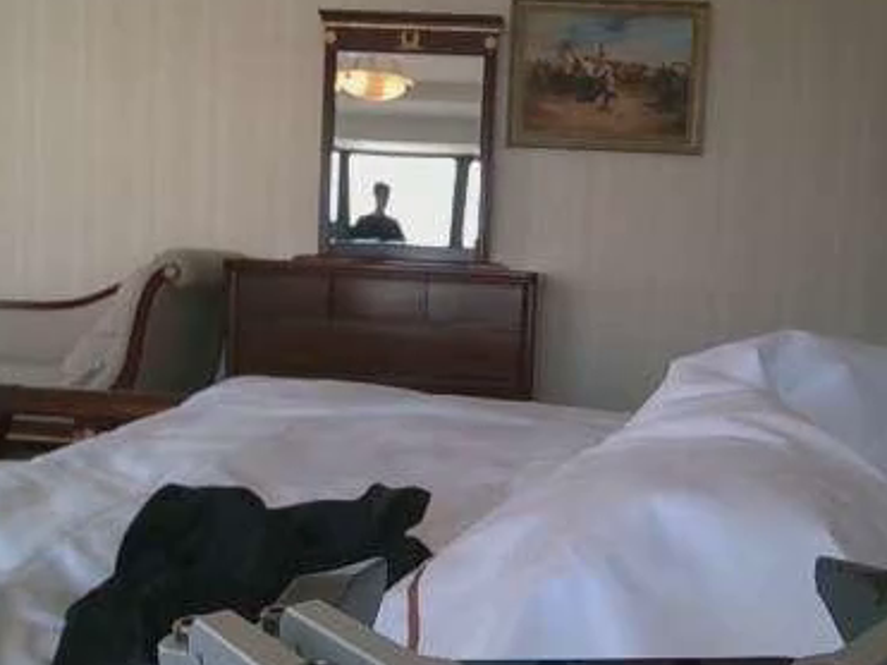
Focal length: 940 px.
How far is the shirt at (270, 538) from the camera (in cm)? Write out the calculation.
Actual size ≈ 28.0 cm
Edges: (71, 605), (425, 488)
Apparent size = √((425 − 71)² + (605 − 488)²) = 373 px
Depth = focal length × actual size ÷ apparent size = 940 × 28.0 ÷ 373 = 70.6 cm
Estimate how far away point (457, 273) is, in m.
3.374
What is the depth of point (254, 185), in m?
3.847
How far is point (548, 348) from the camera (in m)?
3.870
